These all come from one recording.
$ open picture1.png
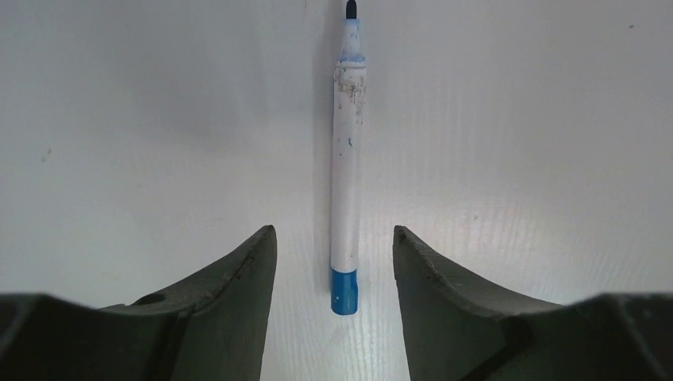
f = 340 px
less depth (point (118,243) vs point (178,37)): point (178,37)
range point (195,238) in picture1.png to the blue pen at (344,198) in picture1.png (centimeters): 9
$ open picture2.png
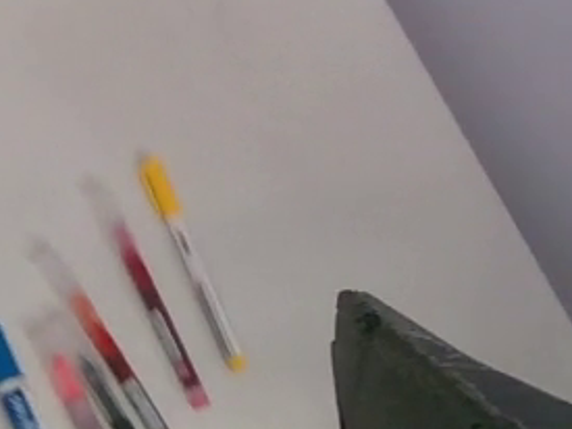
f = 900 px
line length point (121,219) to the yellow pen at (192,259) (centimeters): 5
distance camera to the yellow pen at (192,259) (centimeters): 54
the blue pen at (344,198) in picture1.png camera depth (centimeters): 18
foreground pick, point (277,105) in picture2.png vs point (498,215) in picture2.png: point (277,105) in picture2.png
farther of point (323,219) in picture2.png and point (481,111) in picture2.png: point (481,111) in picture2.png
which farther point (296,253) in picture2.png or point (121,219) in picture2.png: point (296,253) in picture2.png
